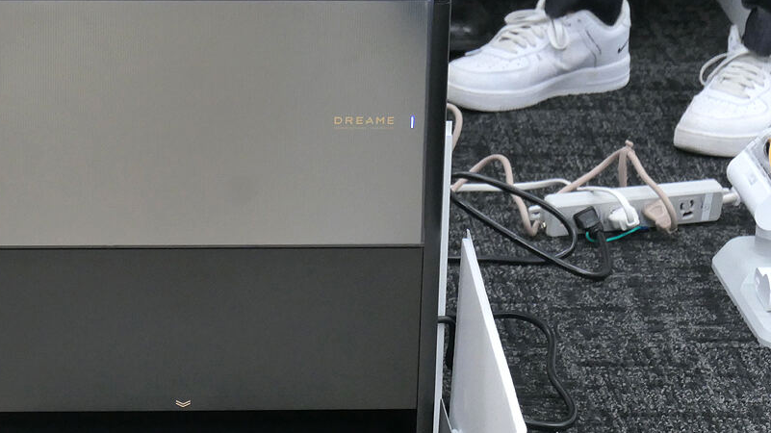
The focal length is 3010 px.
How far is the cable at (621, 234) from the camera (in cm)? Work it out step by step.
Edges: (584, 237), (650, 228)
Physical span ~ 7.6 cm
Apparent span = sqrt((650 - 584)**2 + (237 - 228)**2) = 67 px
Depth = focal length * physical span / apparent span = 3010 * 7.6 / 67 = 341.4 cm
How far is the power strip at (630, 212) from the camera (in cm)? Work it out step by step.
Edges: (532, 215), (732, 196)
Physical span ~ 23.1 cm
Apparent span = sqrt((732 - 532)**2 + (215 - 196)**2) = 201 px
Depth = focal length * physical span / apparent span = 3010 * 23.1 / 201 = 345.9 cm
